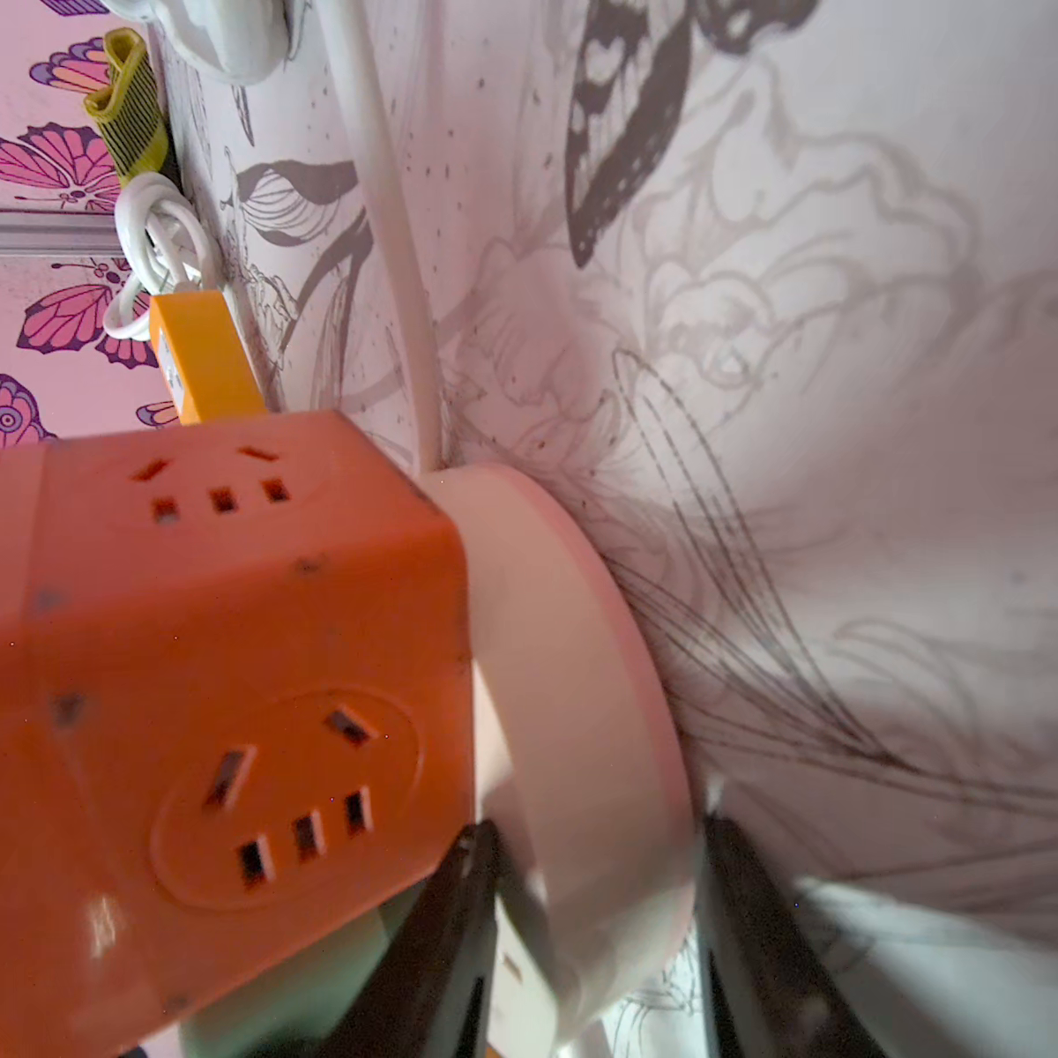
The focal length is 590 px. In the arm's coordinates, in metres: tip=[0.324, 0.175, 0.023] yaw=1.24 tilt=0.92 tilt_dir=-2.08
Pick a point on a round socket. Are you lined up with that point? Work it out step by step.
Round socket: at (569, 660)
Going straight down, the gripper lands at: (599, 859)
Offset right in the image ≈ -0.008 m
Offset up in the image ≈ 0.030 m
Image right, in the arm's axes = (cos(yaw), sin(yaw)) = (cos(1.24), sin(1.24)) = (0.325, 0.946)
Image up, in the arm's axes = (-sin(yaw), cos(yaw)) = (-0.946, 0.325)
Move = offset right * image right + offset up * image up = -0.008 * (0.325, 0.946) + 0.030 * (-0.946, 0.325) = (-0.031, 0.002) m
New position = tip + move = (0.324, 0.175) + (-0.031, 0.002) = (0.293, 0.177) m
Length of the move = sqrt((-0.031)^2 + 0.002^2) = 0.031 m
Lined up (within 0.02 m)? 0.031 >= 0.02, so no
